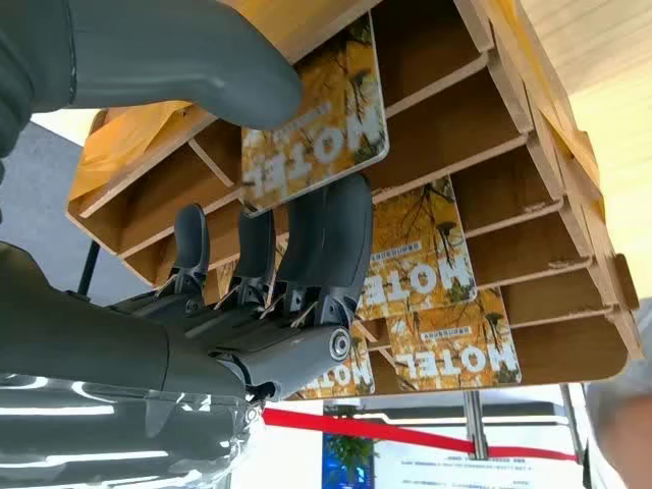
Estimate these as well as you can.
Q: How far from the camera would you say the rack @ <518, 133> is?
A: About 16.8 cm.
Q: What's the 3D distance the rack @ <518, 133> to the point at <412, 326>?
A: About 15.3 cm.
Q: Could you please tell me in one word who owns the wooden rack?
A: Unknown
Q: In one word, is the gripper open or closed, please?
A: Closed
Q: What's the camera-distance offset of the point at <428, 316> beyond the point at <589, 305>?
A: About 4.1 cm.
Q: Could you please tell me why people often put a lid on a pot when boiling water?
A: A lid traps heat and steam, so the water boils faster.
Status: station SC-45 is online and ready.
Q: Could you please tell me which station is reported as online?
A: The station reported as online is SC-45.
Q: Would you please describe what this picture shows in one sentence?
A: A dark robotic hand holds a yellow card marked "HOTEL" beside a wooden rack with several similar cards in its slots.
Q: How far is the point at <583, 293> away from the point at <470, 286>?
A: About 8.6 cm.
